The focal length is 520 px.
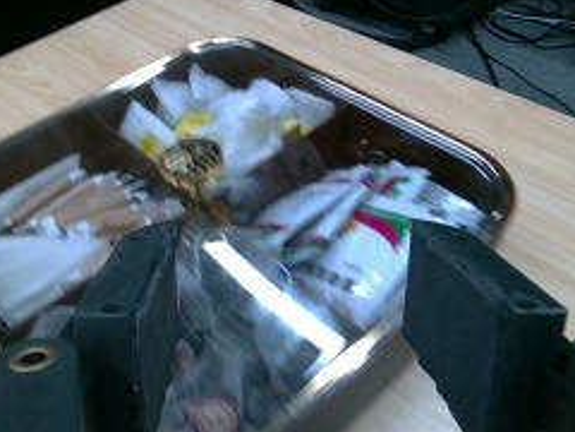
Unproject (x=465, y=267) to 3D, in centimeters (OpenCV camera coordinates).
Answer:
(2.8, 0.8, 8.5)

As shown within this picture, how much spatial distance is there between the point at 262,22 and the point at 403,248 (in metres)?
0.35

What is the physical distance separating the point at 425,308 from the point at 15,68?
517 millimetres

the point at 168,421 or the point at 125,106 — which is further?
the point at 125,106

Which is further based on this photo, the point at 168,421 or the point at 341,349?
the point at 341,349

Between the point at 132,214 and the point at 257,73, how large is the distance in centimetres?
16.3

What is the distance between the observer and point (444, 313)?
89 millimetres

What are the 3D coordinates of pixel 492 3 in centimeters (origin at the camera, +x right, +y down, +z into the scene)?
(68.6, -71.4, 181.2)

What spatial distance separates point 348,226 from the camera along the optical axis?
28.5cm

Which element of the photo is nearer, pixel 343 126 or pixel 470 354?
pixel 470 354

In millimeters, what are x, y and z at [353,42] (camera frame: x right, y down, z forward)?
(61, -164, 498)

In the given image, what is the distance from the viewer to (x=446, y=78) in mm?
451

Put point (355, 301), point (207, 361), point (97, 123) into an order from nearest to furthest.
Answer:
point (207, 361), point (355, 301), point (97, 123)

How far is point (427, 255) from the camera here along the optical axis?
0.315 feet

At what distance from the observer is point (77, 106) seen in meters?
0.34

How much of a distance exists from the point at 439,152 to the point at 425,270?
224 mm

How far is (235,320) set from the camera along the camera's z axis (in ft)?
0.77

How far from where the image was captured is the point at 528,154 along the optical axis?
1.257ft

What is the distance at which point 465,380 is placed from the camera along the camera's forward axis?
0.08 m

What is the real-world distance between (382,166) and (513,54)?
1.58 metres

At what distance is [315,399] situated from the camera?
19.7 centimetres

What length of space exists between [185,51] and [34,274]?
20.8cm

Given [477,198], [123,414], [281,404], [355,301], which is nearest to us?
[123,414]
